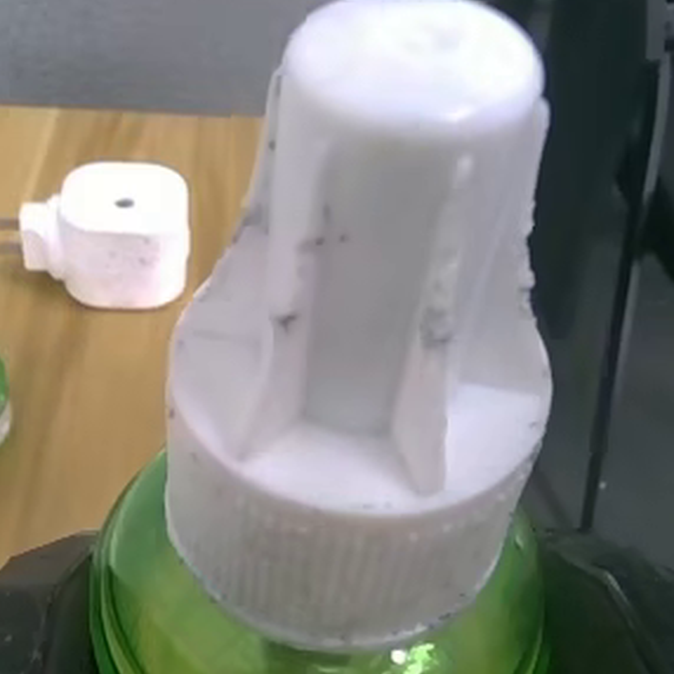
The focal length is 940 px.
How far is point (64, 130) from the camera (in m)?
0.513
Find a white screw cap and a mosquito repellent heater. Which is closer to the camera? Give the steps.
White screw cap: at (371, 326), depth ≈ 5.6 cm
Mosquito repellent heater: at (114, 234), depth ≈ 38.8 cm
Comparison: 5.6 < 38.8
Closer: white screw cap
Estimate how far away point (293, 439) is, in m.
0.061
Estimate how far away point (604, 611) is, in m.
0.073
